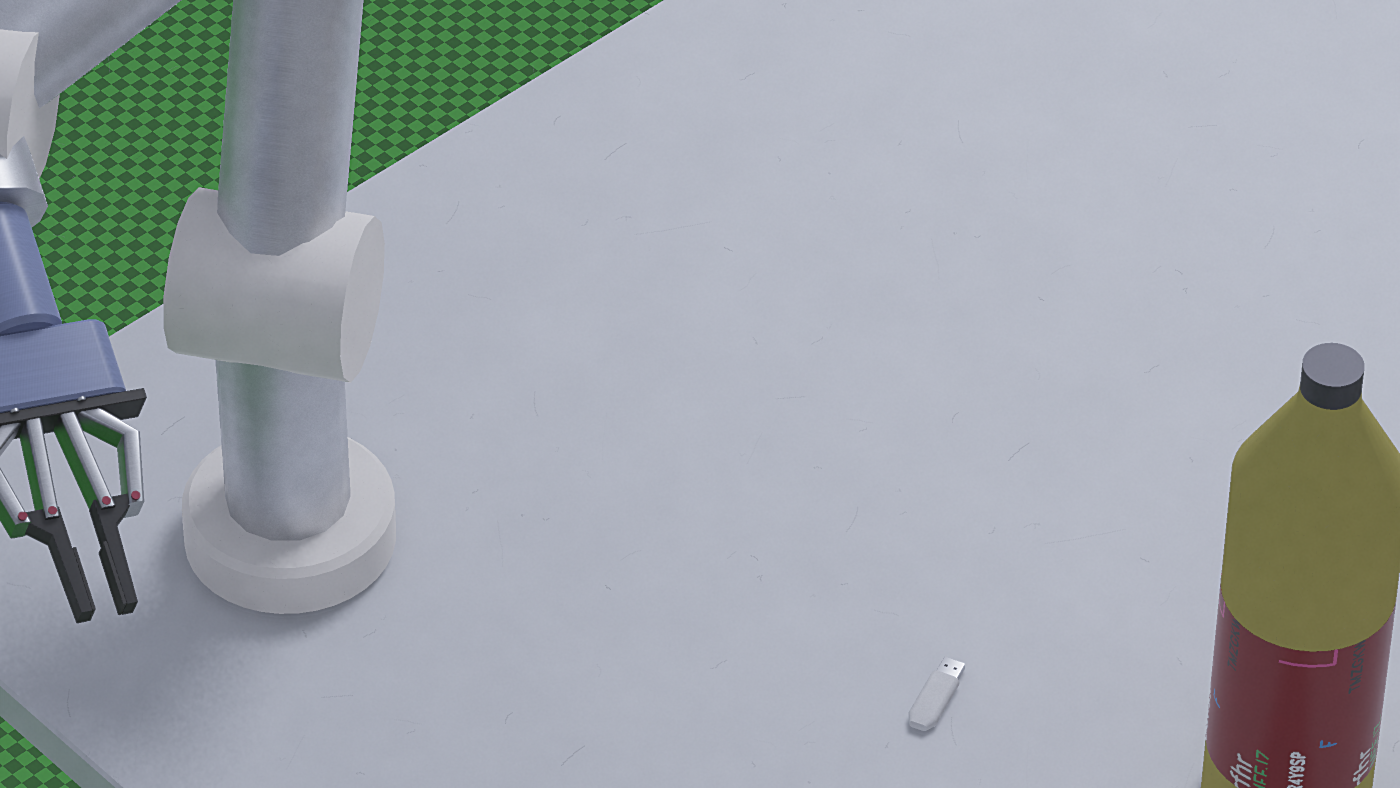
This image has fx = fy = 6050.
depth of the USB stick at (x=936, y=694) = 10.4 feet
the surface at (x=283, y=516) depth estimate = 10.5 feet
the bottle at (x=1306, y=590) z-depth = 9.7 feet
true distance the USB stick at (x=936, y=694) to the bottle at (x=1306, y=590) = 0.9 feet
dist the surface at (x=283, y=516) to the surface at (x=236, y=381) = 0.3 feet
camera depth of the surface at (x=236, y=381) = 10.3 feet
